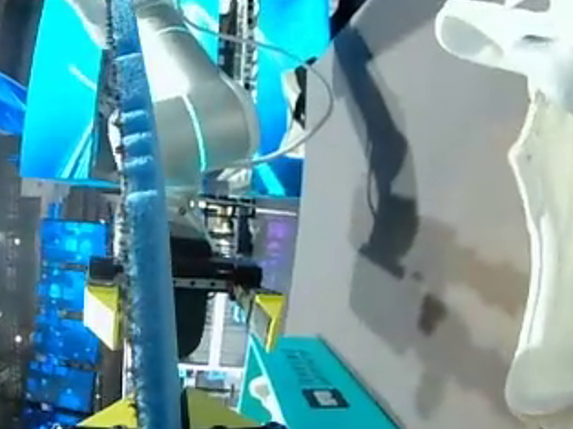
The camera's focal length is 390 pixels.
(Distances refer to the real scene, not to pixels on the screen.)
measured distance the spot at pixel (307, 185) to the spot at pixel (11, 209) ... 20.4 feet
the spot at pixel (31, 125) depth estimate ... 6.9 feet
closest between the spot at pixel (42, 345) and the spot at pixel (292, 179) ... the spot at pixel (292, 179)
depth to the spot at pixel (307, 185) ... 3.1 feet
